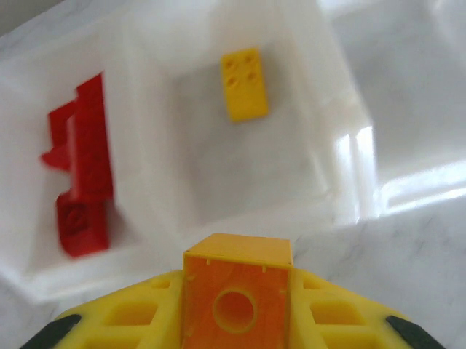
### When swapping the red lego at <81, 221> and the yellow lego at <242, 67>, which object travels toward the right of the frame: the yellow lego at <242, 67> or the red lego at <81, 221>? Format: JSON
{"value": "the red lego"}

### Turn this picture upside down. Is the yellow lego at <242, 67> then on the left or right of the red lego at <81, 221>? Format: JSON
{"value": "left"}

